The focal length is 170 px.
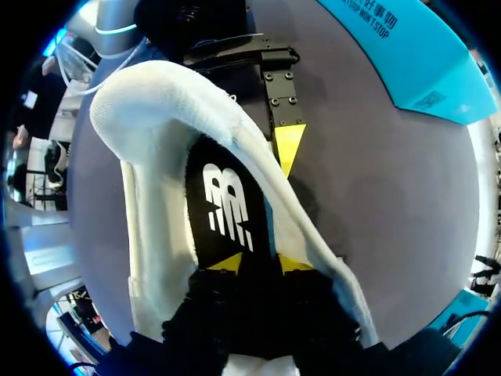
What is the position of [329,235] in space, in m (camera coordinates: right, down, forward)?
(0.061, 0.038, 0.135)

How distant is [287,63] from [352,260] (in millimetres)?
176

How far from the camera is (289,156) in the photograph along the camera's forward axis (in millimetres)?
101

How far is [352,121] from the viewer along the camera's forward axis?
135mm

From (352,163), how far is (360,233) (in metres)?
0.07

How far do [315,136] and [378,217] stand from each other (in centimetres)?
10.1

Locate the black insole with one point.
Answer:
[227,212]

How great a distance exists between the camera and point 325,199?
0.14m

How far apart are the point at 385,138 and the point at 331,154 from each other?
0.07 meters

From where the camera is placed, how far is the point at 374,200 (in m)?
0.13

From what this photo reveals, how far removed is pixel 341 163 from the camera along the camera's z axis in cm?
13.5

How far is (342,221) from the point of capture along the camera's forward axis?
0.13 m

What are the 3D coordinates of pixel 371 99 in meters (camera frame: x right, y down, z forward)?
(0.125, -0.105, 0.134)

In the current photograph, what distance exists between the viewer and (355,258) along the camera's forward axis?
132 millimetres

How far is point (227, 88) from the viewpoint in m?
0.15
